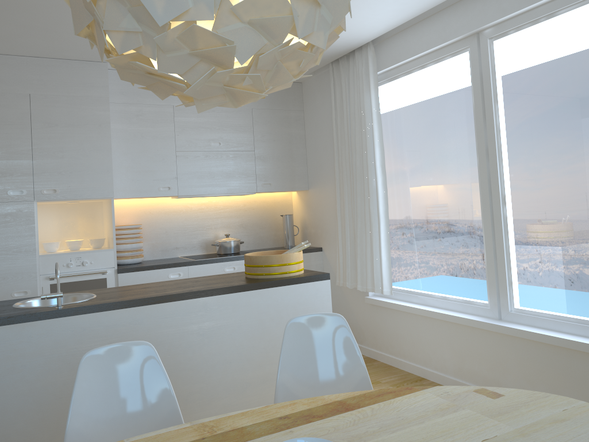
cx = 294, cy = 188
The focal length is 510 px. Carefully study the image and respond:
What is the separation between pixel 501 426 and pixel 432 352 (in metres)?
2.55

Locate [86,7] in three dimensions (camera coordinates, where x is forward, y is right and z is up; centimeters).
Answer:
(97, -40, 35)

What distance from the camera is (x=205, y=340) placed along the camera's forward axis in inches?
108

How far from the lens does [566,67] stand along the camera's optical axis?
9.56ft

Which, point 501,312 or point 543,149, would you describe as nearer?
point 543,149

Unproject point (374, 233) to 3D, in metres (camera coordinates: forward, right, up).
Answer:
(4.26, 0.67, -0.38)

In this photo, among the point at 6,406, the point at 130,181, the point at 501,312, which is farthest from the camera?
the point at 130,181

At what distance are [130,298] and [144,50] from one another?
194 cm

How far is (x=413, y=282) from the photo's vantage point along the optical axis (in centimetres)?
413

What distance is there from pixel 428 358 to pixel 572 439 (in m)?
2.68

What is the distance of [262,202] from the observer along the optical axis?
5.57 metres

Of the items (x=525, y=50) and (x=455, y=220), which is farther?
(x=455, y=220)

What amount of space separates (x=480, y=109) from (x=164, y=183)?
281 centimetres

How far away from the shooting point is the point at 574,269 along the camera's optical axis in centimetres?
291

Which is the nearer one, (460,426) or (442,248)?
(460,426)

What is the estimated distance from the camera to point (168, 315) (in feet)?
8.73

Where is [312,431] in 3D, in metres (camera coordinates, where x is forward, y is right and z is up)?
(1.44, 0.05, -0.68)

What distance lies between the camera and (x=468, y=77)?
3.55 meters

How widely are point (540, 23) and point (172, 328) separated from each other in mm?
2749

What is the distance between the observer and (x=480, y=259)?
11.5ft

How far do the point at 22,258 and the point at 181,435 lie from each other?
306 cm

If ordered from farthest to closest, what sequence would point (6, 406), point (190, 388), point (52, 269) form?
point (52, 269), point (190, 388), point (6, 406)

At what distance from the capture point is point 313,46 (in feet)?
3.56
